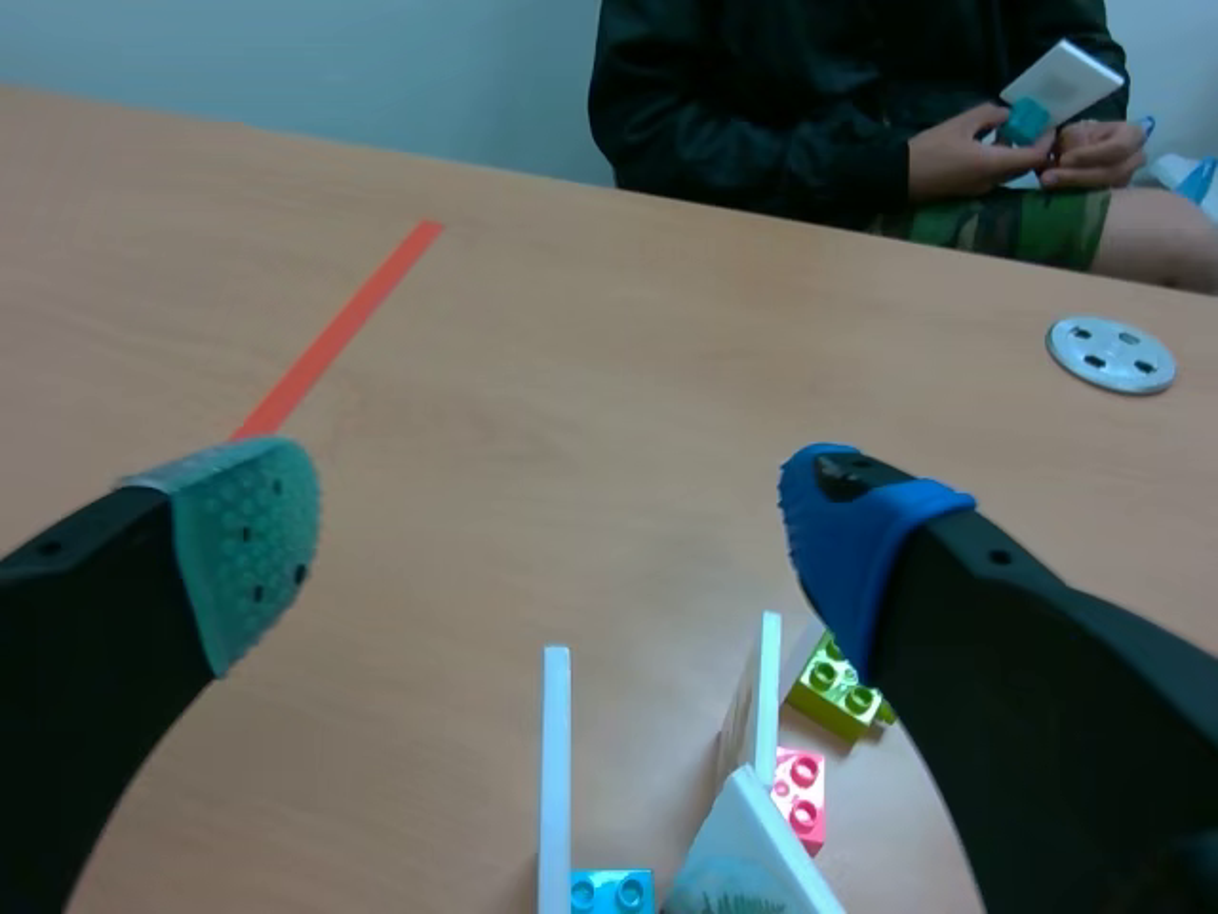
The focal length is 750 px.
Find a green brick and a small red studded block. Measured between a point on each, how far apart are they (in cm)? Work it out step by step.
Green brick: pixel (830, 694), depth: about 29.7 cm
Small red studded block: pixel (796, 794), depth: about 26.7 cm
Difference across the image: about 3.4 cm
Depth difference = 29.7 - 26.7 = 3.0 cm
Distance = sqrt(difference across the image^2 + depth difference^2) = sqrt(3.4^2 + 3.0^2) = 4.5 cm
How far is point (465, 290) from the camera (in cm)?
49.5
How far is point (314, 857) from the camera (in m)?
0.267
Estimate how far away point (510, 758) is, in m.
0.295
